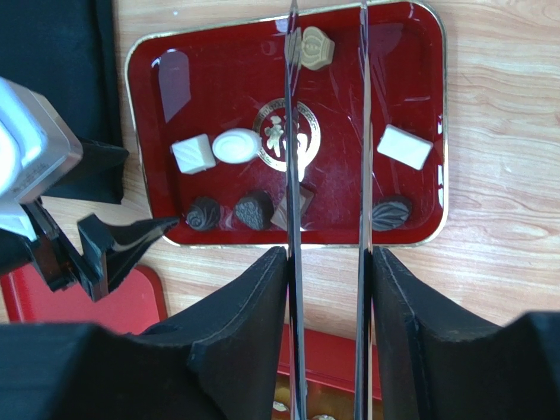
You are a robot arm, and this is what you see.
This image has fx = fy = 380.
The forward distance from the fingertips along the tool axis to the tray at pixel 204,73 is 19.4 cm.
The white cube at pixel 405,147 sits 14.6 cm from the gripper's fingertips.
In this image, the tray at pixel 204,73 sits on the gripper's left.
